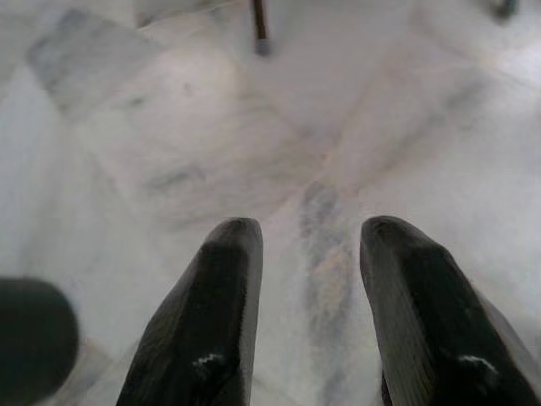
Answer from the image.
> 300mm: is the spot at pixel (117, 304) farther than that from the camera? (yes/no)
Yes.
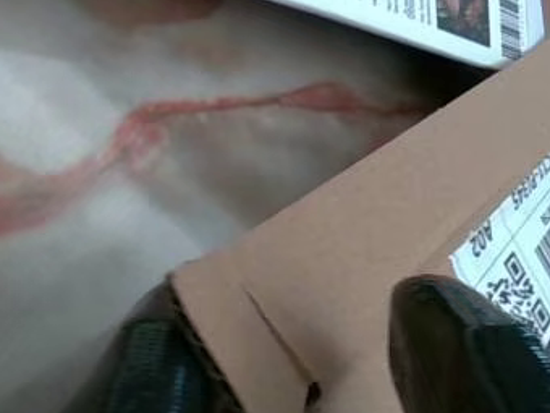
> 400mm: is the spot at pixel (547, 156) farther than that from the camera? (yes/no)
No.
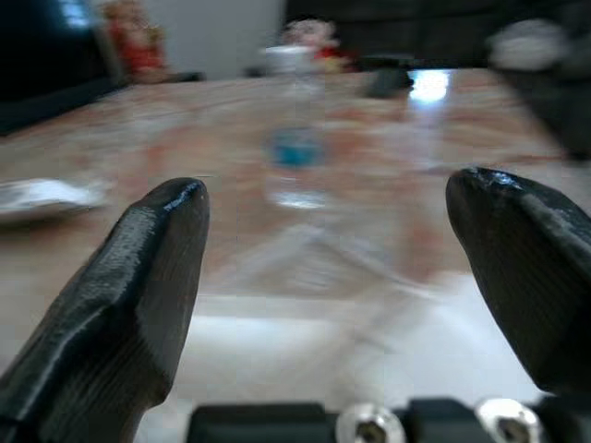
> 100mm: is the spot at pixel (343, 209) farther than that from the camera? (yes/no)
Yes.
